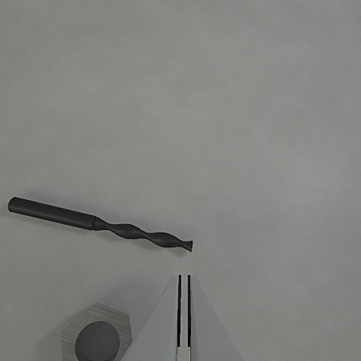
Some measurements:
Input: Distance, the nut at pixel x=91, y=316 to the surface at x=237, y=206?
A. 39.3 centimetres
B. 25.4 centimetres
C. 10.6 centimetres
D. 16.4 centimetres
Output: C.
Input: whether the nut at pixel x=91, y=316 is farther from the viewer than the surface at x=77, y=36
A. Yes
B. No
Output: B.
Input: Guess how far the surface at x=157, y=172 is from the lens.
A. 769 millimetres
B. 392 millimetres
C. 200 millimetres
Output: C.
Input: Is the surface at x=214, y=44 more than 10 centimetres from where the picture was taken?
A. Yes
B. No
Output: A.
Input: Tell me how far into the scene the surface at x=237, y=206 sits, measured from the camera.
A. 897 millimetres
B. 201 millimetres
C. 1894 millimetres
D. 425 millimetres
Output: B.
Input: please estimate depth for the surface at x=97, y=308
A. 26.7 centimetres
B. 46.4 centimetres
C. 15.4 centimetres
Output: C.
